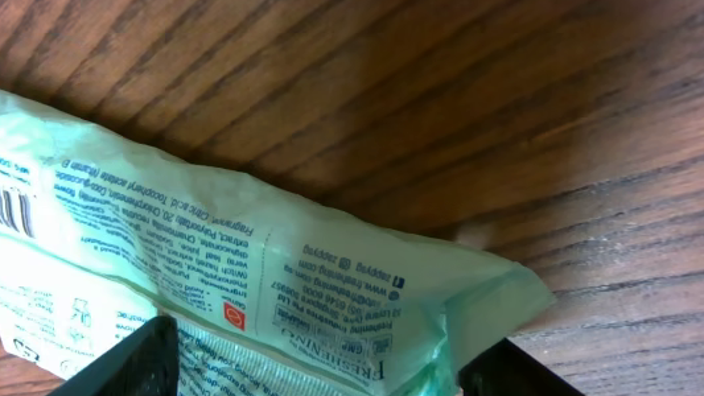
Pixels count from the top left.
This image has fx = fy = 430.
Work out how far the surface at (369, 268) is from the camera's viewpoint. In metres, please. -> 0.081
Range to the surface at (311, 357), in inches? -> 3.6
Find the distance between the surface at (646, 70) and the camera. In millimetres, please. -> 68
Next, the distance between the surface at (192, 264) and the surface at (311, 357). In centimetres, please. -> 3.2
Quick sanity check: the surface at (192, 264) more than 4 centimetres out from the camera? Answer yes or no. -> Yes.
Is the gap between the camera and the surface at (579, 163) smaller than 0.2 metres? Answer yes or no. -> Yes.
